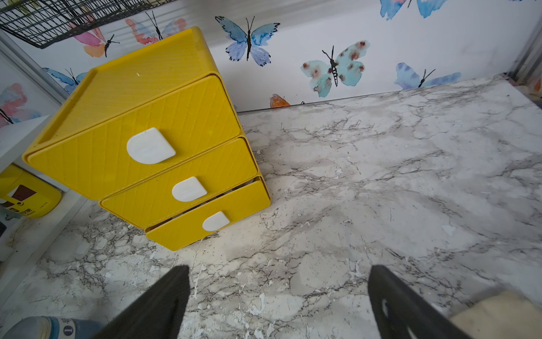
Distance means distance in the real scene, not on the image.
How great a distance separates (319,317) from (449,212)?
0.224m

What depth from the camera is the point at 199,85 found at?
179mm

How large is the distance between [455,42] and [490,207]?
0.330 m

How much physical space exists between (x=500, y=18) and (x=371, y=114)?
273mm

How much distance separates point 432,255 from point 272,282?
210 millimetres

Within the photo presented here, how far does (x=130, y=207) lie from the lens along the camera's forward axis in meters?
0.241

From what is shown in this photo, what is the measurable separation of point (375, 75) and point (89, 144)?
0.532m

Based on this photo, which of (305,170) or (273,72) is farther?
(273,72)

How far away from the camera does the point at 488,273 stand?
0.723ft

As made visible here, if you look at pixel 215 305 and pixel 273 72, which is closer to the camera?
pixel 215 305

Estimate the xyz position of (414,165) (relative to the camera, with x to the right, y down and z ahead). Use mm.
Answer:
(243, -6, 322)

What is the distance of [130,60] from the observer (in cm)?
28.4

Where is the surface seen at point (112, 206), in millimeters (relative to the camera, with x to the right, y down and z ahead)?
(-187, 40, 230)

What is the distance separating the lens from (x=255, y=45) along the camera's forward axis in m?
0.450

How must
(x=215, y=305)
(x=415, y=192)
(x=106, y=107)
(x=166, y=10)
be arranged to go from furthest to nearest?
(x=166, y=10)
(x=415, y=192)
(x=215, y=305)
(x=106, y=107)

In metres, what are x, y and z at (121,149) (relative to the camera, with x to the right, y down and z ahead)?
(-0.147, -0.018, 0.191)

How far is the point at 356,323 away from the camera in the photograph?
0.727 ft

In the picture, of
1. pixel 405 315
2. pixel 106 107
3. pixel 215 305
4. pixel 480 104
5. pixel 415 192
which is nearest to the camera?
pixel 405 315

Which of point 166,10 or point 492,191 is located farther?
point 166,10

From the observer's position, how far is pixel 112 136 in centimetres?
18.0

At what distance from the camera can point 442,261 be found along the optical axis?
0.237 metres

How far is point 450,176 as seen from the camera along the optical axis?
0.297m

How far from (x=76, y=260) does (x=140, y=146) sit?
1.161ft
